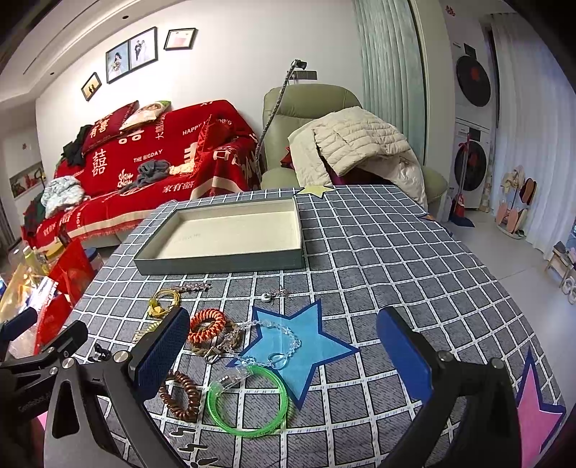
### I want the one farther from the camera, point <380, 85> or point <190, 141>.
Point <190, 141>

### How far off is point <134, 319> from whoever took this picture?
Approx. 0.26 metres

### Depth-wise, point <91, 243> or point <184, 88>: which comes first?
Point <91, 243>

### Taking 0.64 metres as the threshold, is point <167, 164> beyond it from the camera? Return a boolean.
True

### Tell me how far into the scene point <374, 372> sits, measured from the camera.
Approx. 0.18 metres

